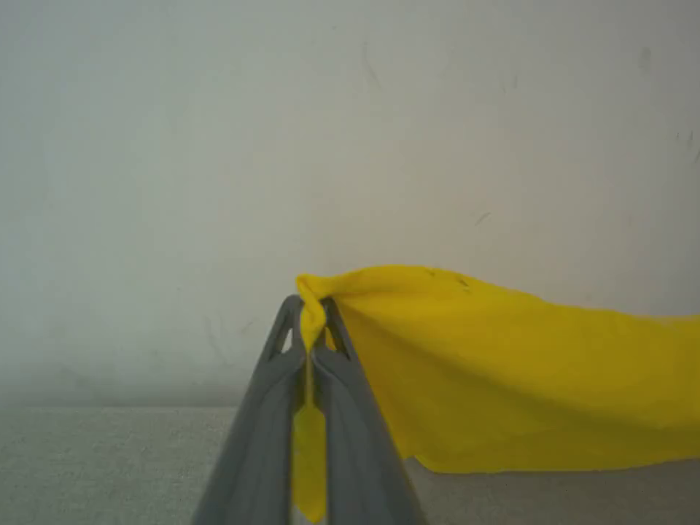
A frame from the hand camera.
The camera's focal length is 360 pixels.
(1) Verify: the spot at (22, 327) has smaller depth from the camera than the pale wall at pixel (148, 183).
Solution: No.
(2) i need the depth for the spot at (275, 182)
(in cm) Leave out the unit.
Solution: 27.9
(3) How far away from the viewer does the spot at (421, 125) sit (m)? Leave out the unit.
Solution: 0.267
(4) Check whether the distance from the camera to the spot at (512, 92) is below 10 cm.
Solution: No.
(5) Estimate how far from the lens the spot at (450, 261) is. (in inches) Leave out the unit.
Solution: 13.3
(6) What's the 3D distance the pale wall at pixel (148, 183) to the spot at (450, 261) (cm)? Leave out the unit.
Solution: 26.5
